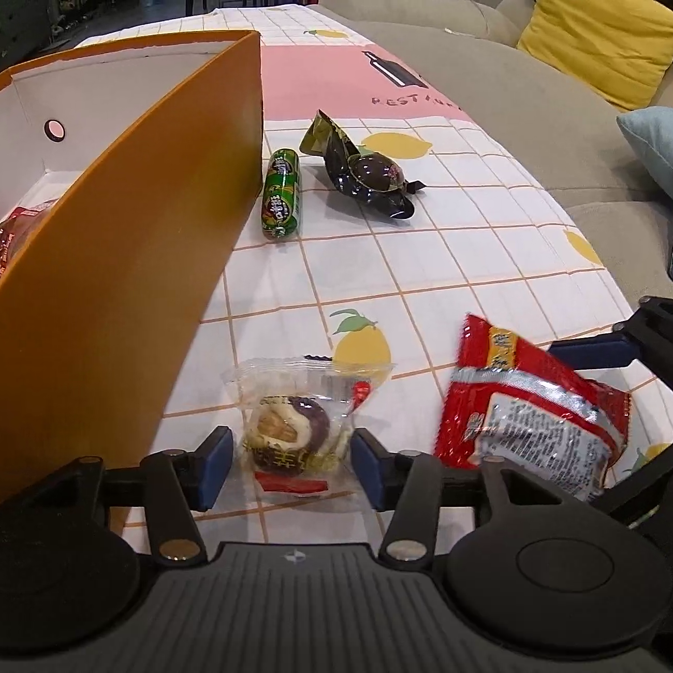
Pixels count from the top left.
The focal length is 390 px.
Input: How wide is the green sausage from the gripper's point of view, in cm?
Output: 2 cm.
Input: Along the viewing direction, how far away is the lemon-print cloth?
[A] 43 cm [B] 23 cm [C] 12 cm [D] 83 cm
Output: B
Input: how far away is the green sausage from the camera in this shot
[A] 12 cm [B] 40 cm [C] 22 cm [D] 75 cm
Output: C
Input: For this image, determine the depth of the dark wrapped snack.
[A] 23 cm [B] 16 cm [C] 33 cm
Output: A
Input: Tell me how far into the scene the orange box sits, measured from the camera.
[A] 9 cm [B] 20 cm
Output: A
